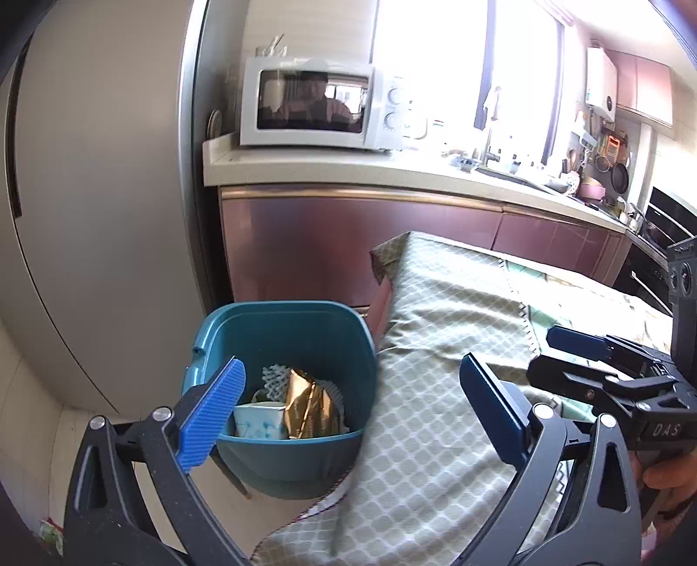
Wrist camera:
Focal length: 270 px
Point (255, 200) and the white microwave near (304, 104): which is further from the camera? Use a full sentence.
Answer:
Comparing how far point (255, 200) and the white microwave near (304, 104) are from the camera, the farther is the white microwave near (304, 104).
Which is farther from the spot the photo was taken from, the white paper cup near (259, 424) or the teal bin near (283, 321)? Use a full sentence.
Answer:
Measured from the camera, the farther of the white paper cup near (259, 424) and the teal bin near (283, 321) is the teal bin.
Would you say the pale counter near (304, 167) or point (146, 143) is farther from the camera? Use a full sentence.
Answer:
Between point (146, 143) and the pale counter near (304, 167), the one that lies farther from the camera is the pale counter near (304, 167).
